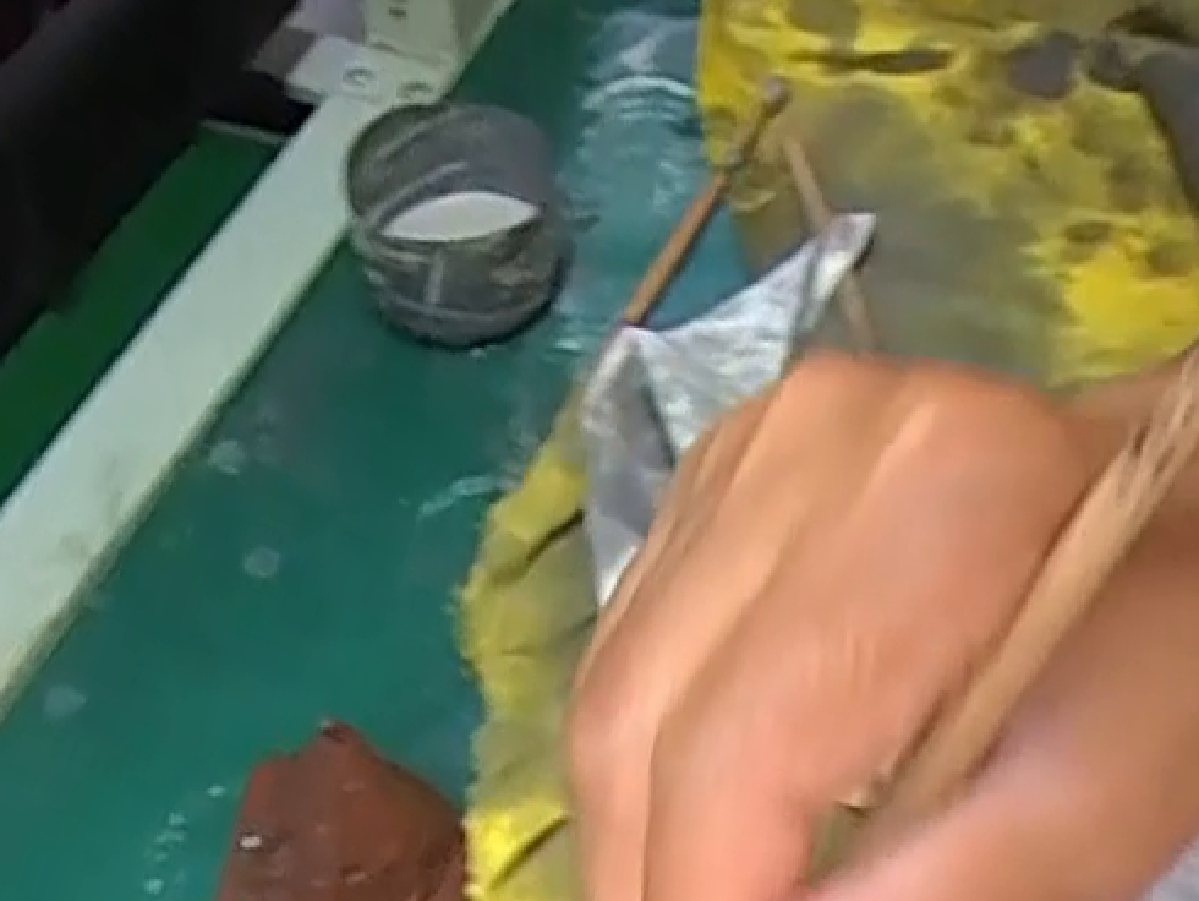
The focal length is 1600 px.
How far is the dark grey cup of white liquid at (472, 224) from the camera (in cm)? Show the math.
Edges: (458, 101), (458, 347)
Actual size ≈ 8.0 cm
Size in the image = 347 − 101 = 246 px
Depth = focal length × actual size / size in the image = 1600 × 8.0 / 246 = 52.0 cm
